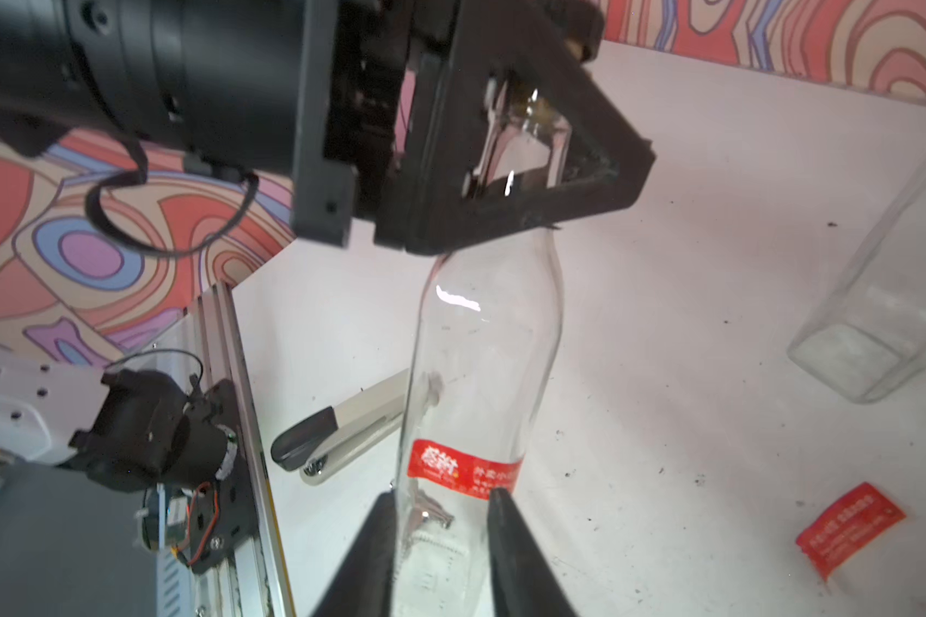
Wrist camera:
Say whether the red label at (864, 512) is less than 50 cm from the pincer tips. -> yep
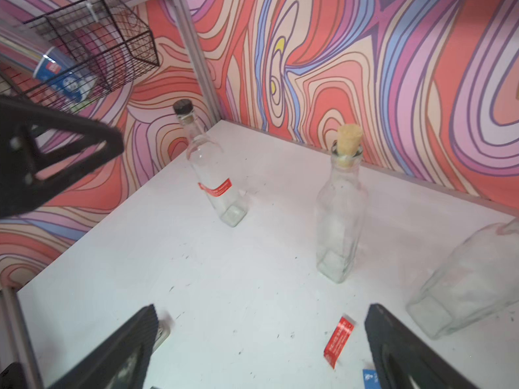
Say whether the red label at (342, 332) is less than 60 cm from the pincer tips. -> yep
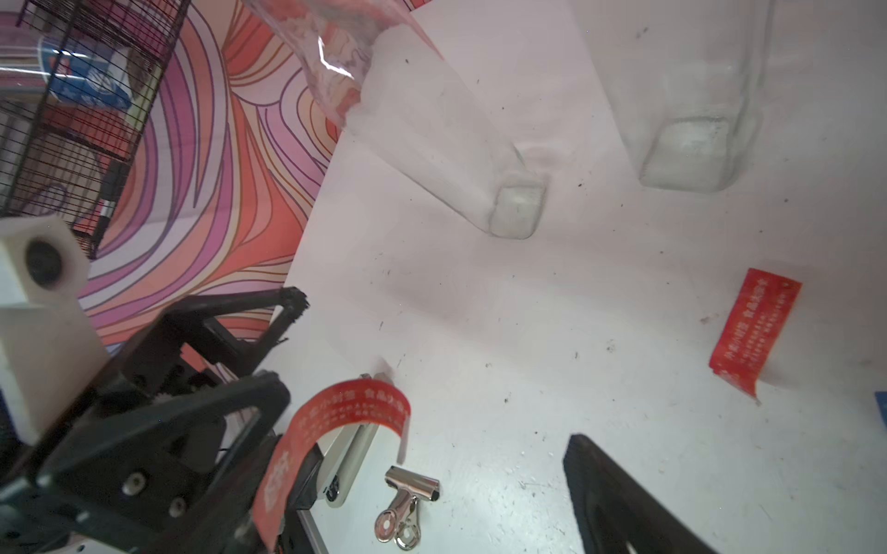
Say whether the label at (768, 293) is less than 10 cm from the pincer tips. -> nope
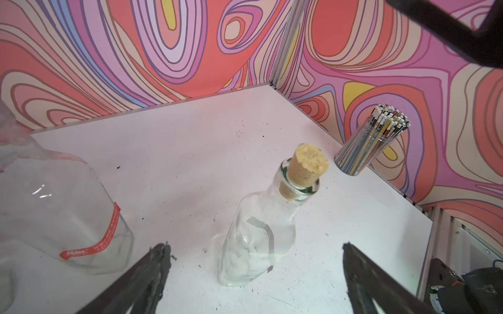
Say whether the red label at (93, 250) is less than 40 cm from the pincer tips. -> yep
